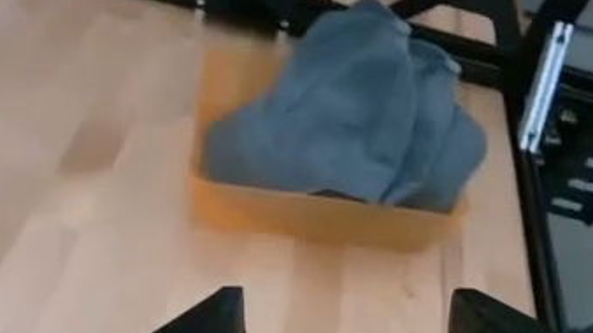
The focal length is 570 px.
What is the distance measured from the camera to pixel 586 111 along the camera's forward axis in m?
0.795

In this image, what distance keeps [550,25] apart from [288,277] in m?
0.471

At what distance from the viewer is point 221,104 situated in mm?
645

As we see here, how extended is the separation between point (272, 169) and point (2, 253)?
240 mm

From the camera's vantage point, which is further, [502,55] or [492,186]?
[502,55]

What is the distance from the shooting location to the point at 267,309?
0.477 metres

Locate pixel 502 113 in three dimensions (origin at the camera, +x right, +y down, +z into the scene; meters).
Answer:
(0.269, -0.068, 0.756)

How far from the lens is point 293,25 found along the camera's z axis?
2.470ft

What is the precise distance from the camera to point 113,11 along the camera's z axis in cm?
72.2

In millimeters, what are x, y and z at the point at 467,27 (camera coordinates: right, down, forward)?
(252, -204, 866)

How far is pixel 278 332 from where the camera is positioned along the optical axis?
465 mm

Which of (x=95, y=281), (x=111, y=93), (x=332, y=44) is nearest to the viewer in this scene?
(x=95, y=281)

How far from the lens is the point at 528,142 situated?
0.711m

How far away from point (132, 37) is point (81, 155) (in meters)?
0.203

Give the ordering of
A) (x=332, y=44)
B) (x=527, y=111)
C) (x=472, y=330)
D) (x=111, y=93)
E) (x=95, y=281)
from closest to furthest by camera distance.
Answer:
(x=472, y=330) < (x=95, y=281) < (x=332, y=44) < (x=111, y=93) < (x=527, y=111)

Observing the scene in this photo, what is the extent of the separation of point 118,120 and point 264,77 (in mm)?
186

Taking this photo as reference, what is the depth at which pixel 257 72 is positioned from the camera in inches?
27.53

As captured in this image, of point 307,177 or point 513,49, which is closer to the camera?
point 307,177

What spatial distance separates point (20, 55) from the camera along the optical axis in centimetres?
63.1

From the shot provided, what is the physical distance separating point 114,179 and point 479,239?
37.2 centimetres

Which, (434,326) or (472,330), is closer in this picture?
(472,330)

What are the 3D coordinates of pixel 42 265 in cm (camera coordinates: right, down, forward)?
(-21.1, 8.2, 46.1)

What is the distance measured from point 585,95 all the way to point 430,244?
409mm
